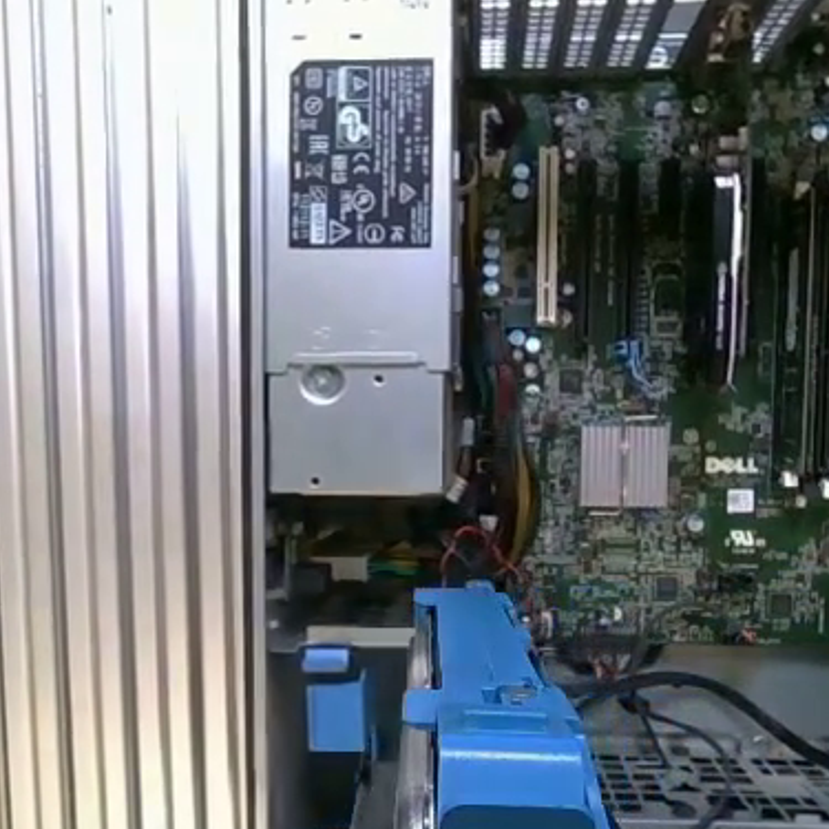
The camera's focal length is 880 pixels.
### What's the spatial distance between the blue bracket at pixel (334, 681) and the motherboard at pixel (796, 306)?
30.1 cm

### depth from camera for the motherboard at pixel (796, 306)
43.9 cm

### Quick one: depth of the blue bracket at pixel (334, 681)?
33.6 cm

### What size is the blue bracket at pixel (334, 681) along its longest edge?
4.1 cm

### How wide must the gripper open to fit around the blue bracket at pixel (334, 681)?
2.2 cm

